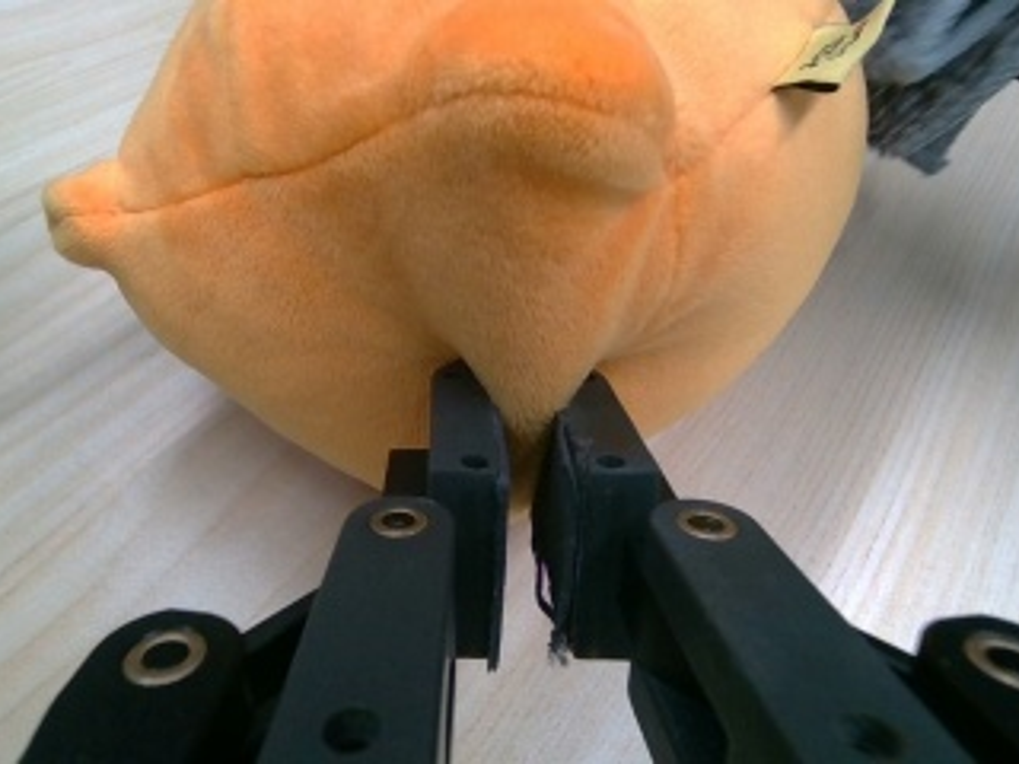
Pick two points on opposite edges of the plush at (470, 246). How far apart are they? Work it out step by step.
Physical size ≈ 12.6 cm
Edges: (58, 246), (832, 246)
Size in the image = 832 − 58 = 774 px
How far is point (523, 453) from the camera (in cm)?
9.7
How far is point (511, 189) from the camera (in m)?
0.095
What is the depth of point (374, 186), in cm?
10.2
